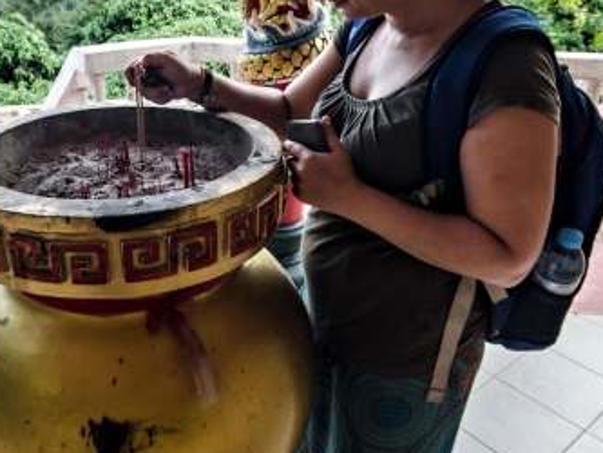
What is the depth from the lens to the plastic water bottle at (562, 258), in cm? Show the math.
Edge pixels: (579, 229), (548, 292)
Physical span across the line of sight ≈ 11.9 cm
Span in the image = √((579 - 548)² + (292 - 229)²) = 70 px
Focal length ≈ 610 px
Depth = focal length × physical span / span in the image = 610 × 11.9 / 70 = 103.7 cm
